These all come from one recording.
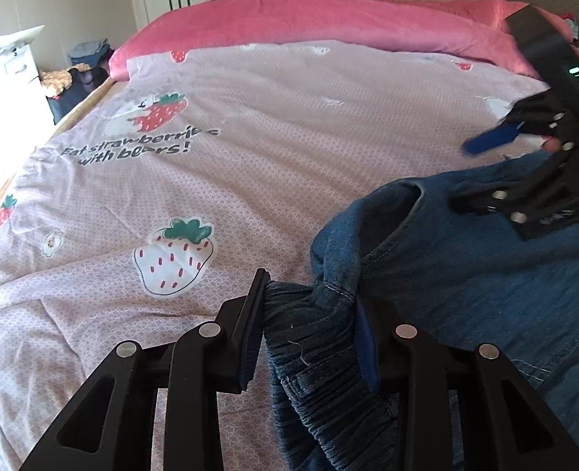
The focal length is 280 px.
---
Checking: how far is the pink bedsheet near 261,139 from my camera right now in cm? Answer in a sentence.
In camera coordinates, the pink bedsheet near 261,139 has a depth of 27.6 centimetres.
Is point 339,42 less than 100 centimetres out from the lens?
yep
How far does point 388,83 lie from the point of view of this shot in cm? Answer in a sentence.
The estimated depth of point 388,83 from the camera is 35.3 centimetres.
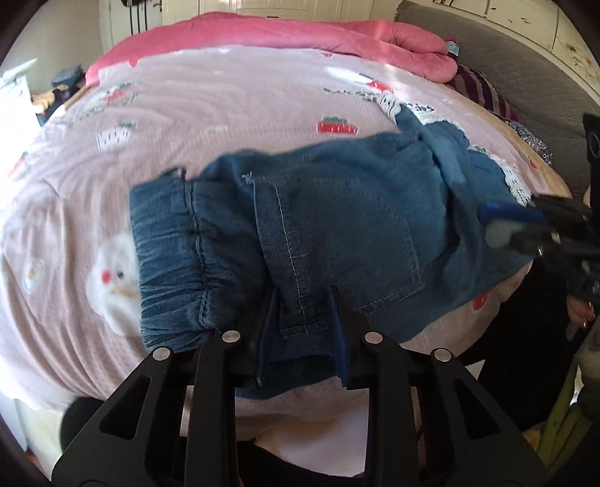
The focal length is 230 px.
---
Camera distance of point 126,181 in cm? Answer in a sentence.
The depth of point 126,181 is 16.9 centimetres.
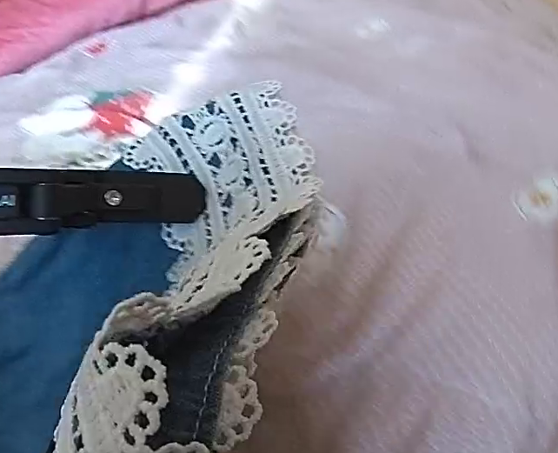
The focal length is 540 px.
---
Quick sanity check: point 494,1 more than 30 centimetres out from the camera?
yep
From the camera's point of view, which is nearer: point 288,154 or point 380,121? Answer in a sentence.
Of point 288,154 and point 380,121, the shallower in depth is point 288,154.
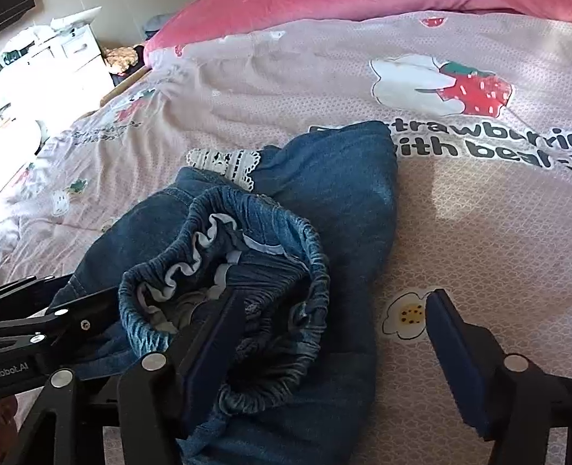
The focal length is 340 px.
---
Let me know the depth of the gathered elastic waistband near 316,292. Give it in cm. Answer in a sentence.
The estimated depth of the gathered elastic waistband near 316,292 from the camera is 13.0 centimetres.
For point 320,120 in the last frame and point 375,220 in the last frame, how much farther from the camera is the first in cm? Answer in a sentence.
Along the optical axis, point 320,120 in the last frame is offset behind point 375,220 in the last frame by 13.9 centimetres.
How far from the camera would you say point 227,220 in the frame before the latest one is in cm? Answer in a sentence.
The distance between the lens and point 227,220 in the frame before the latest one is 17.7 centimetres.
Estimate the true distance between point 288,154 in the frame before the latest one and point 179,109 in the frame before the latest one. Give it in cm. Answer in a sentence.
As the crow flies, point 288,154 in the frame before the latest one to point 179,109 in the frame before the latest one is 28.7 centimetres.
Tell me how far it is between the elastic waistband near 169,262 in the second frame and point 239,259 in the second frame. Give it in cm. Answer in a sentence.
Measured point to point, the elastic waistband near 169,262 in the second frame and point 239,259 in the second frame are 3.4 centimetres apart.
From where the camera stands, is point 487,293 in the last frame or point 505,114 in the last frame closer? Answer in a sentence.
Depth-wise, of point 487,293 in the last frame and point 505,114 in the last frame, the nearer is point 487,293 in the last frame.
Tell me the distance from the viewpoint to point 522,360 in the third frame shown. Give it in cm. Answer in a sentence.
Point 522,360 in the third frame shown sits 18.3 centimetres from the camera.
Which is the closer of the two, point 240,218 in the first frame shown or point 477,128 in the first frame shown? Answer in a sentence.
Point 240,218 in the first frame shown and point 477,128 in the first frame shown differ in depth, and the closer of them is point 240,218 in the first frame shown.
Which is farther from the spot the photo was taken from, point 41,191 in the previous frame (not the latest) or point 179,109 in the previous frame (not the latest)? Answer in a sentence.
Out of point 41,191 in the previous frame (not the latest) and point 179,109 in the previous frame (not the latest), the one further from the camera is point 179,109 in the previous frame (not the latest).
